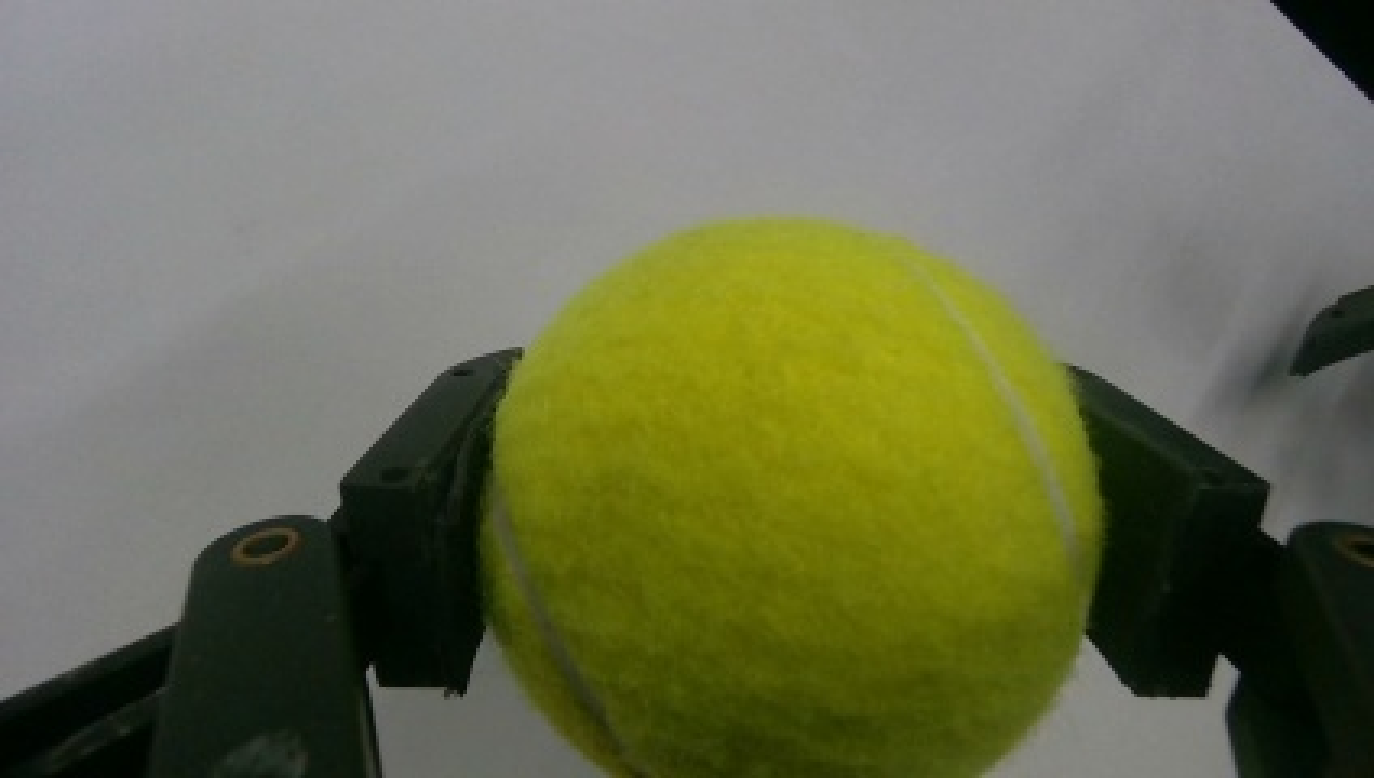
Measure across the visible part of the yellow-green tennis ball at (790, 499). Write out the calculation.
Actual span ≈ 5.4 cm
Opposite edges: (490, 499), (1096, 499)
Span in pixels = 1096 − 490 = 606 px
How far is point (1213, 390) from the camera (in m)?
0.236
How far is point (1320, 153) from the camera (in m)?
0.294
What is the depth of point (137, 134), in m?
0.153
